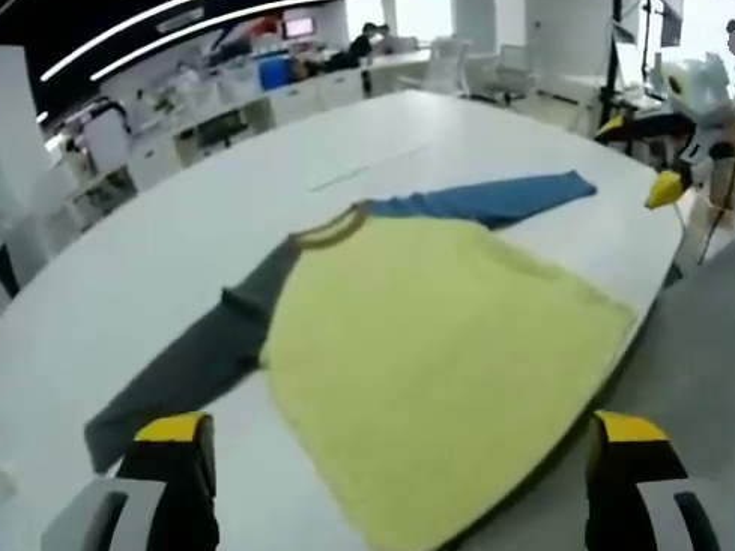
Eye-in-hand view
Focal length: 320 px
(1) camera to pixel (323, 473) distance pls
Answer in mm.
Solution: 233 millimetres or so.
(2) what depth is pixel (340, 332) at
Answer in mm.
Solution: Estimated at 343 millimetres.
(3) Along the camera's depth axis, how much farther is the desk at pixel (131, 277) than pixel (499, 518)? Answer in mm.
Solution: Something like 334 millimetres.
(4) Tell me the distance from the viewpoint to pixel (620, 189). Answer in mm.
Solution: I'd say 481 millimetres.
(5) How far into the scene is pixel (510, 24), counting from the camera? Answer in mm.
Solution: Close to 2938 millimetres.
